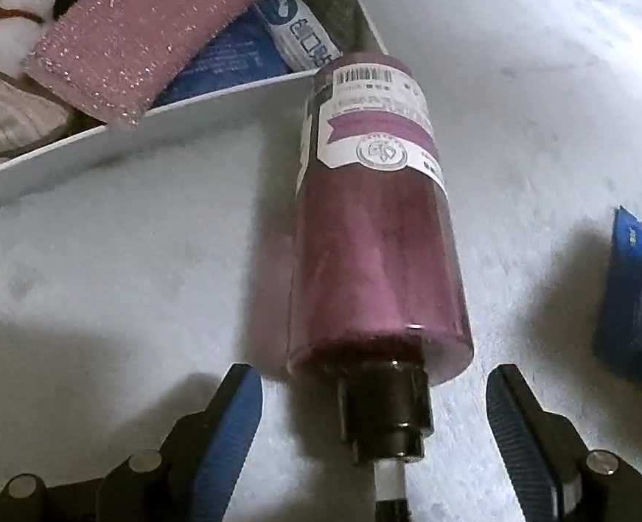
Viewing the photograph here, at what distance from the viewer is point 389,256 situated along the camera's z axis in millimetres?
123

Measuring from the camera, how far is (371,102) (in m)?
0.158

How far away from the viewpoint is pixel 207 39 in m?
0.186

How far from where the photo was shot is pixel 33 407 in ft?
0.426

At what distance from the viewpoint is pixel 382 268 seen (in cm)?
12.1

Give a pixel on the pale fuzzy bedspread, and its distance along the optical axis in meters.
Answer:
[30, 314], 0.149 meters

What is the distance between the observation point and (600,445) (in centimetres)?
13.7

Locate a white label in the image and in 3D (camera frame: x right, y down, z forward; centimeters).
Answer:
(383, 151), at (2.0, -3.6, 14.3)

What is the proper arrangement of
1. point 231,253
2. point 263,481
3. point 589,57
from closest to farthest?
point 263,481
point 231,253
point 589,57

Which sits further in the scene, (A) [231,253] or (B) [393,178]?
(A) [231,253]

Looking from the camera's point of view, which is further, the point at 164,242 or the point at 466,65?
the point at 466,65

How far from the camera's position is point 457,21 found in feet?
1.017

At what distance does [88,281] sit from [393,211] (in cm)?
11.8

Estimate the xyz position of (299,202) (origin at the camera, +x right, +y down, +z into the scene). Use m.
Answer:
(-0.007, -0.020, 0.154)

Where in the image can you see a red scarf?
(18, 7)

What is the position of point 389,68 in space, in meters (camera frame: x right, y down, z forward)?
(0.027, -0.078, 0.171)

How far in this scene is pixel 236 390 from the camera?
0.107m

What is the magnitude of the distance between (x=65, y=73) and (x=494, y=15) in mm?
336

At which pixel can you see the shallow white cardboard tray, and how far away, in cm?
(96,140), 17.5 cm

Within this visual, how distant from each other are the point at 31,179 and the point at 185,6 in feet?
0.349

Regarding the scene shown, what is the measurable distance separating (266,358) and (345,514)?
5.8cm
